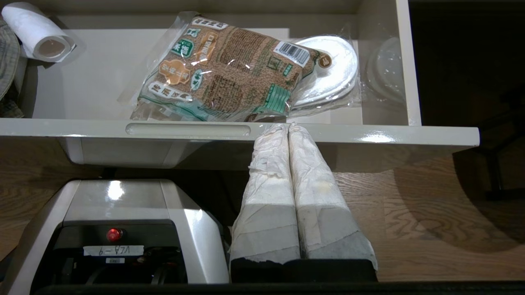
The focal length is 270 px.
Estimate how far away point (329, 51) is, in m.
0.424
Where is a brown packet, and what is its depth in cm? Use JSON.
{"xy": [227, 76], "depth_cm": 39.7}
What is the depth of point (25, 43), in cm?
43.5
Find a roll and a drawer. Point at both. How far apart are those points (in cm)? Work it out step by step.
Roll: pixel (48, 45), depth ≈ 45.4 cm
Drawer: pixel (372, 137), depth ≈ 24.3 cm
Difference in the image plane ≈ 50.4 cm
Depth difference = 45.4 - 24.3 = 21.1 cm
Distance = √(difference in the image plane² + depth difference²) = √(50.4² + 21.1²) = 54.6 cm
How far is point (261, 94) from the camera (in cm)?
38.6
